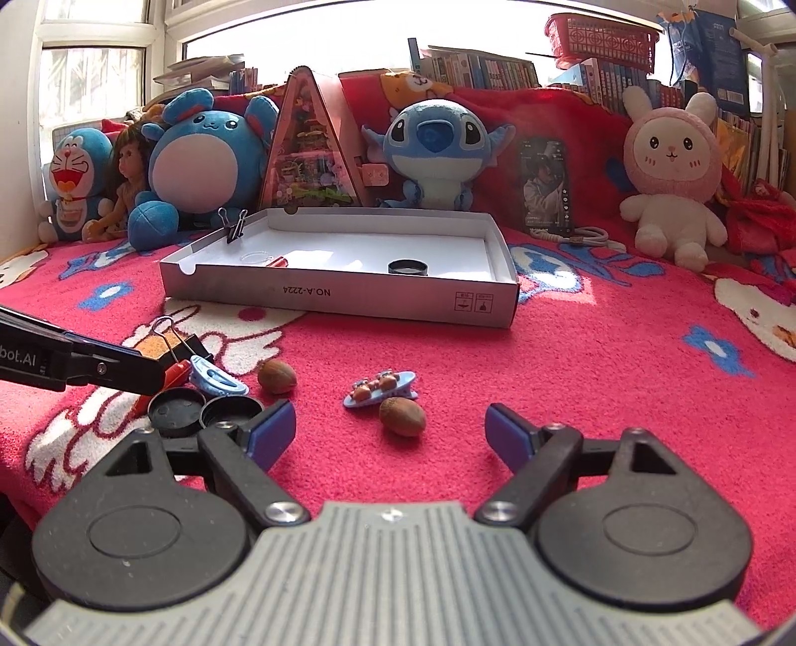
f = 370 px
1. Is the phone or the black round lid near <175, 409> the nearer one? Answer in JSON.
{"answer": "black round lid"}
2. Edge to edge, how wide is the brown nut near <402, 416>? (Unit: centimeters) Answer in JSON.
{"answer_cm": 2.3}
3. Camera distance of the brown nut near <402, 416>? (Unit: centimeters) Answer in JSON.
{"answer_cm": 16.5}
